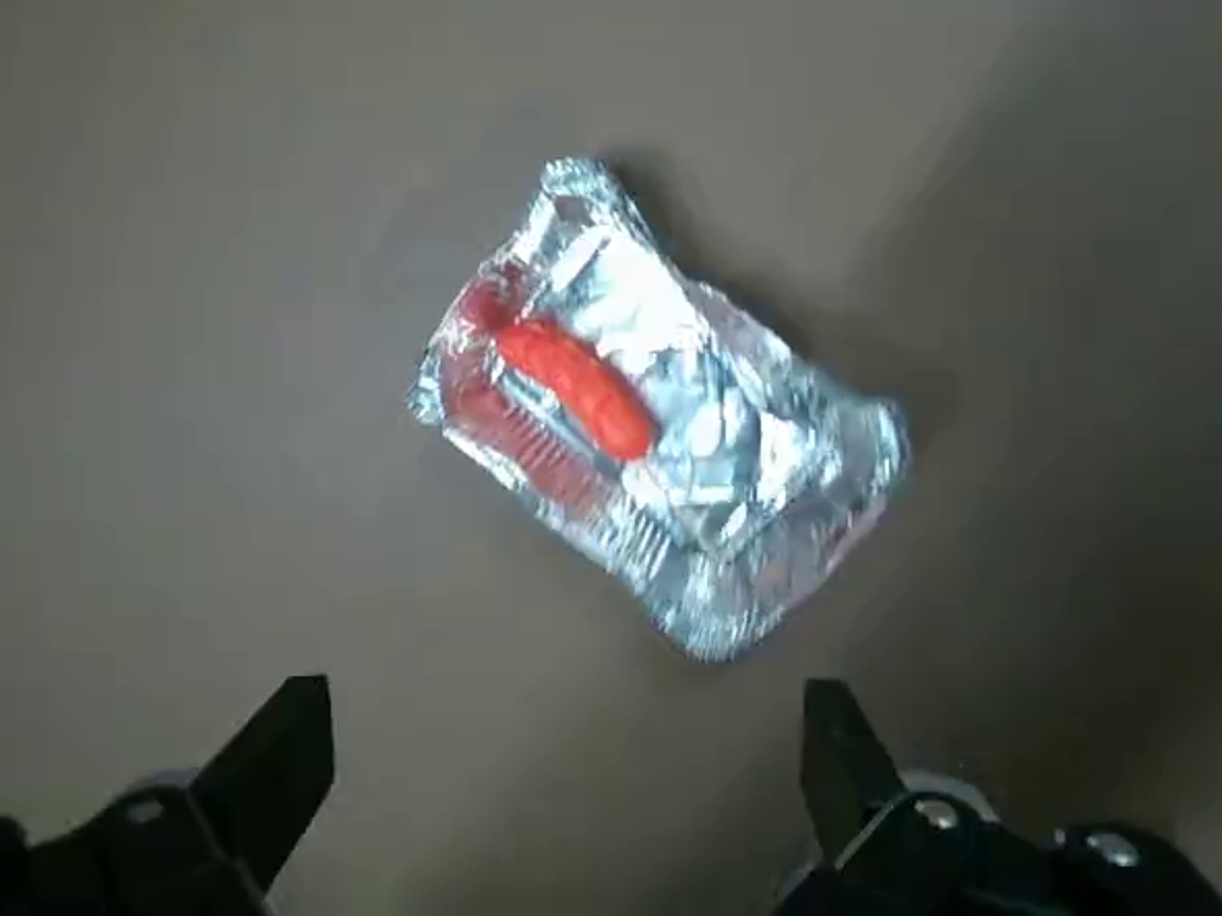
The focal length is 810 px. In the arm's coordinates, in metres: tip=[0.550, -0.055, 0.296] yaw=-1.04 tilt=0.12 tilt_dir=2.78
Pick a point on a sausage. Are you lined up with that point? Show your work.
Sausage: at (569, 383)
Going straight down, the gripper lands at: (658, 421)
Gap right in the picture ≈ -0.047 m
Gap up in the picture ≈ 0.021 m
Picture right, in the arm's axes = (cos(yaw), sin(yaw)) = (cos(-1.04), sin(-1.04)) = (0.506, -0.862)
Picture up, in the arm's axes = (-sin(yaw), cos(yaw)) = (0.862, 0.506)
Move = gap right * picture right + gap up * picture up = -0.047 * (0.506, -0.862) + 0.021 * (0.862, 0.506) = (-0.006, 0.051) m
Target = tip + move = (0.550, -0.055) + (-0.006, 0.051) = (0.544, -0.004) m
Distance to move = sqrt((-0.006)^2 + 0.051^2) = 0.051 m
Lined up (within 0.02 m)? 0.051 >= 0.02, so no
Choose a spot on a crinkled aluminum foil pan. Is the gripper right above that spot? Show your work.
Crinkled aluminum foil pan: at (766, 486)
Going straight down, the gripper lands at: (658, 421)
Gap right in the picture ≈ 0.057 m
Gap up in the picture ≈ -0.033 m
Picture right, in the arm's axes = (cos(yaw), sin(yaw)) = (cos(-1.04), sin(-1.04)) = (0.506, -0.862)
Picture up, in the arm's axes = (-sin(yaw), cos(yaw)) = (0.862, 0.506)
Move = gap right * picture right + gap up * picture up = 0.057 * (0.506, -0.862) + (-0.033) * (0.862, 0.506) = (0.000, -0.066) m
Target = tip + move = (0.550, -0.055) + (0.000, -0.066) = (0.550, -0.121) m
Distance to move = sqrt(0.000^2 + (-0.066)^2) = 0.066 m
Lined up (within 0.02 m)? 0.066 >= 0.02, so no
